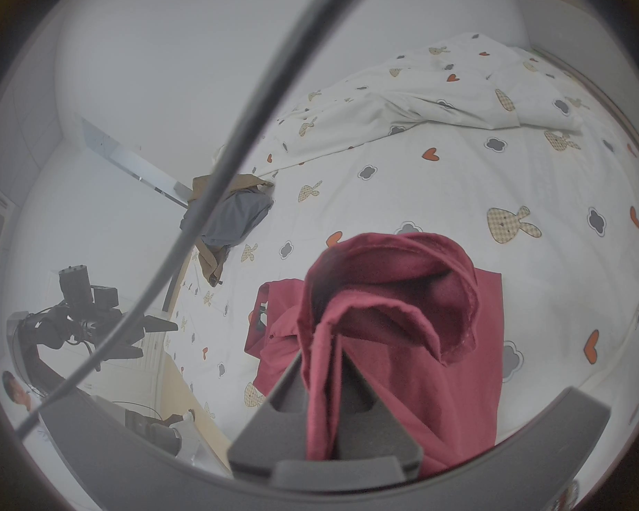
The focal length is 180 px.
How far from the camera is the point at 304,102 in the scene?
2.367 feet

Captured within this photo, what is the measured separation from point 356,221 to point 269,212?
0.34m

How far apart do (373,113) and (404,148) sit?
0.446ft

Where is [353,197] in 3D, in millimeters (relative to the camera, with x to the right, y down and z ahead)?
(73, -126, 377)

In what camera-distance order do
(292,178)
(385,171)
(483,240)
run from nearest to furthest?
(483,240) < (385,171) < (292,178)

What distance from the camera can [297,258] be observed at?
0.40m

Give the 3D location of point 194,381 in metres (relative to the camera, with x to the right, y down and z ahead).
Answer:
(-0.444, 0.446, 0.478)

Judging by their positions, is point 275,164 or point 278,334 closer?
point 278,334

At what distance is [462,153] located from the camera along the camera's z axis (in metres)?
0.25

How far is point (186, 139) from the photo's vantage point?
3.617 feet

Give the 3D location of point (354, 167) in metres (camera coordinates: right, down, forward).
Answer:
(0.088, -0.219, 0.415)

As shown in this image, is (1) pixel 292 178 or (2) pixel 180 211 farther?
(2) pixel 180 211

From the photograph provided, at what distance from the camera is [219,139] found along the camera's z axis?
1098 mm

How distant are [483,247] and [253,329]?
43.8 centimetres

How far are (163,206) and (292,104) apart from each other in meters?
2.82

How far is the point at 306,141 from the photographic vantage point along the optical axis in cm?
54.0

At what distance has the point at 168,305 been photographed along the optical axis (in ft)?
7.60

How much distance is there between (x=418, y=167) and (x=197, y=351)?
33.90 inches

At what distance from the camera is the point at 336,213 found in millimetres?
386

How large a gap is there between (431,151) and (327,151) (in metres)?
0.32

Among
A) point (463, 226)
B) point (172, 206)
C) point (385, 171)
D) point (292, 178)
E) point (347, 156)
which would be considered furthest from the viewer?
point (172, 206)

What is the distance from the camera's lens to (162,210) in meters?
2.28

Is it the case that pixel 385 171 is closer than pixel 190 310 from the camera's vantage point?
Yes
